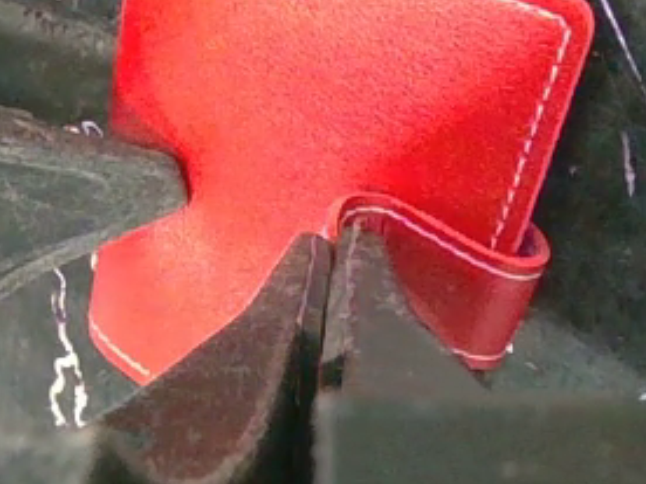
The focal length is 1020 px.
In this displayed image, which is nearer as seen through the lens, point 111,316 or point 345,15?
point 345,15

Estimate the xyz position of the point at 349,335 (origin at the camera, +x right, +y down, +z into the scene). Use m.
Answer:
(0.003, 0.009, 0.099)

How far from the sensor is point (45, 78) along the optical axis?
0.177m

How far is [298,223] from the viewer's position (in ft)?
0.540

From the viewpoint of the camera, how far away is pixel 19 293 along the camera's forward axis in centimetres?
24.9

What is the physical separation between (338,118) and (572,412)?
120mm

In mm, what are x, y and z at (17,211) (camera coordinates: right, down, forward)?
(-48, -5, 165)

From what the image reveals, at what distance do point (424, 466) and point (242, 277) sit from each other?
144 mm

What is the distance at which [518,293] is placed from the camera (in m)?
0.151

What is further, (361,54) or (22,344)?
(22,344)

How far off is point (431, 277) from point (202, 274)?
4.6 cm

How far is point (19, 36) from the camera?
0.172 meters

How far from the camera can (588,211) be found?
0.509ft

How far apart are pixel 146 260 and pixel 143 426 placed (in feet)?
0.352

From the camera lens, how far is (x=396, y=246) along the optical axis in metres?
0.153

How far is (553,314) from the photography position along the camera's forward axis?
0.547ft

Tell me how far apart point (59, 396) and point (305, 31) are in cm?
14.3

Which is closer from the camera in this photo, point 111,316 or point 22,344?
point 111,316

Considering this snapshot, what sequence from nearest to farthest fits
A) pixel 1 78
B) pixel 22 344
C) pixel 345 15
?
pixel 345 15 < pixel 1 78 < pixel 22 344

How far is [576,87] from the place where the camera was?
0.484ft

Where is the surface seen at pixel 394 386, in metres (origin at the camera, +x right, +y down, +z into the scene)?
(0.006, 0.012, 0.087)

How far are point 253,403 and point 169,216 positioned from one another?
0.096m

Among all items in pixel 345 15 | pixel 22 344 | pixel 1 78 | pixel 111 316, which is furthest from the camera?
pixel 22 344
